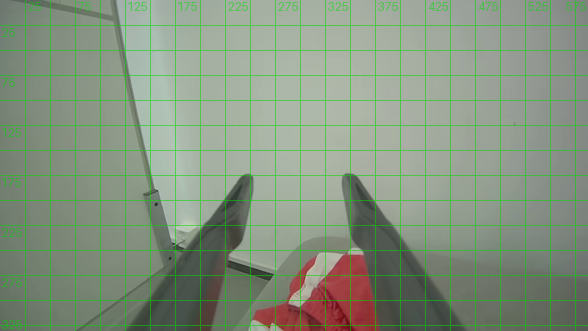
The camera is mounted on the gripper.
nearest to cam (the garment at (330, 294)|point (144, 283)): garment at (330, 294)
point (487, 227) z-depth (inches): 19.6
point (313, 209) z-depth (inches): 26.5
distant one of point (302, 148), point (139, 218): point (139, 218)
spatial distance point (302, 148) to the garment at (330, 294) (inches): 16.3
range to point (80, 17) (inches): 22.3
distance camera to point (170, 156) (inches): 33.8
